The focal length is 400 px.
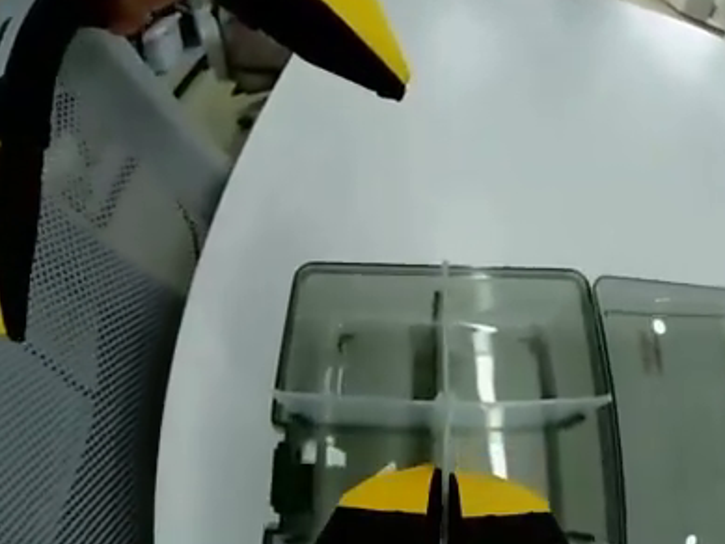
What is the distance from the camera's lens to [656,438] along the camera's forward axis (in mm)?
114

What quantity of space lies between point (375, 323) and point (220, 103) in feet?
5.94

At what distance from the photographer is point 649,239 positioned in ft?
0.64

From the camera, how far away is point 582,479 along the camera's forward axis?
121mm

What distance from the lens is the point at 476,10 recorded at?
393mm

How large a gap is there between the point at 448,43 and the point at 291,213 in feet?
0.82

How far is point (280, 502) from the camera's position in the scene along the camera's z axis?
115 mm

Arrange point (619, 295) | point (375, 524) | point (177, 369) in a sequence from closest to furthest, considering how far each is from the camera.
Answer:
point (375, 524) → point (619, 295) → point (177, 369)

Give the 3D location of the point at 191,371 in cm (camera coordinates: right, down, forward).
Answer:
(-9.0, 4.9, 18.6)

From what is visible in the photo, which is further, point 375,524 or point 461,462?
point 461,462

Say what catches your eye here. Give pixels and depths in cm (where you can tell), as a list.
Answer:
- table (595, 79): 29.8 cm
- open plastic box (300, 397): 11.9 cm
- clear divider (446, 377)

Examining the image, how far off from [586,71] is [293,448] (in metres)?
0.39

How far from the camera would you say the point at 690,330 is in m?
0.14

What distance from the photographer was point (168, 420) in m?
0.17

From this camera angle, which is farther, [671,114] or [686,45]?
[686,45]

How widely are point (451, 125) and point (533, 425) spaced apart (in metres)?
0.21

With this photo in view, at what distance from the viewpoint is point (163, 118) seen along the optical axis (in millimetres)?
218

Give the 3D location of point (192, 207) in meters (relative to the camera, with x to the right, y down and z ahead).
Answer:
(-0.115, -0.043, 0.245)
